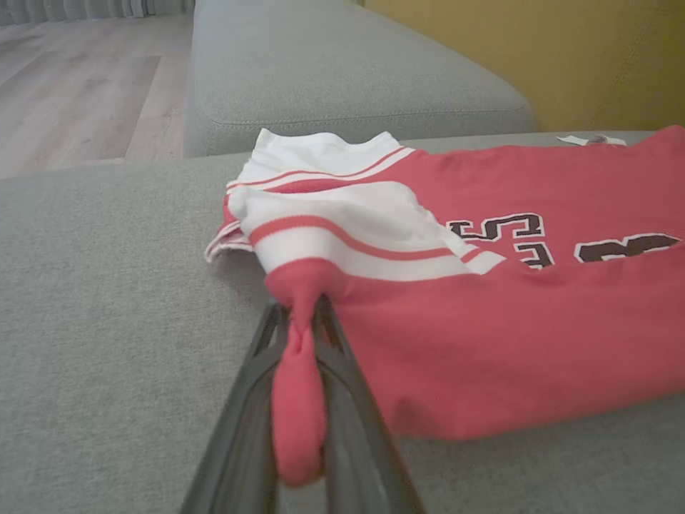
deeper of the yellow wall at column 554, row 58 and the pale wood floor at column 18, row 93 = the pale wood floor
point-to-point distance the pale wood floor at column 18, row 93–pixel column 215, row 275 = 1940 mm
depth to pixel column 468, row 203 = 253 mm
less depth (pixel column 211, row 321 vs pixel column 200, row 395) = pixel column 200, row 395
